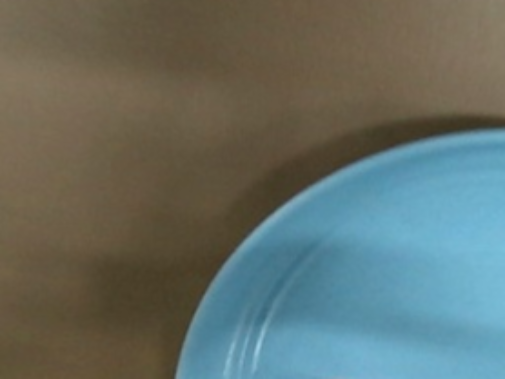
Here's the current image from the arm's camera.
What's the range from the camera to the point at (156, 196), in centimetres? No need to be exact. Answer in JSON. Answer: {"result_cm": 24}
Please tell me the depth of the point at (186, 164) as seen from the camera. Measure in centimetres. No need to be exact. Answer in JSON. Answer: {"result_cm": 24}
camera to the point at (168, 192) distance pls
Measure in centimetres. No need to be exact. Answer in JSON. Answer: {"result_cm": 24}
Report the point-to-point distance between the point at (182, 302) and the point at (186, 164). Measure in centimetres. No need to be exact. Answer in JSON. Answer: {"result_cm": 5}
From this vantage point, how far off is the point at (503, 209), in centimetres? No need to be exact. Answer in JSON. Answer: {"result_cm": 22}
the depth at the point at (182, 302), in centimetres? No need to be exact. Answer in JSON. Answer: {"result_cm": 25}
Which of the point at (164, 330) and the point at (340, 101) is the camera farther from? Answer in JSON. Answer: {"result": "point at (164, 330)"}
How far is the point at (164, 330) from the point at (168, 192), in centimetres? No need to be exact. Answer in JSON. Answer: {"result_cm": 5}
